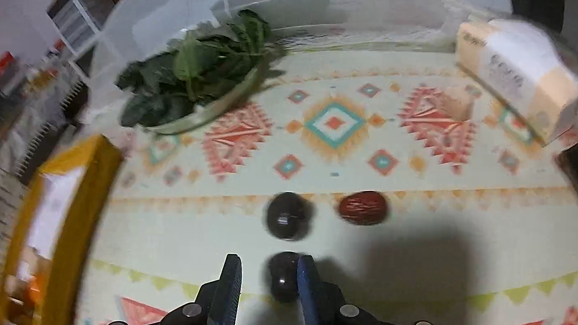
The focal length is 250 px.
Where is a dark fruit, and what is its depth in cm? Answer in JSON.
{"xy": [365, 207], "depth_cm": 13.7}
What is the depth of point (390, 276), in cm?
12.6
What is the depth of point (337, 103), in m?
0.214
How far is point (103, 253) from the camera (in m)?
0.210
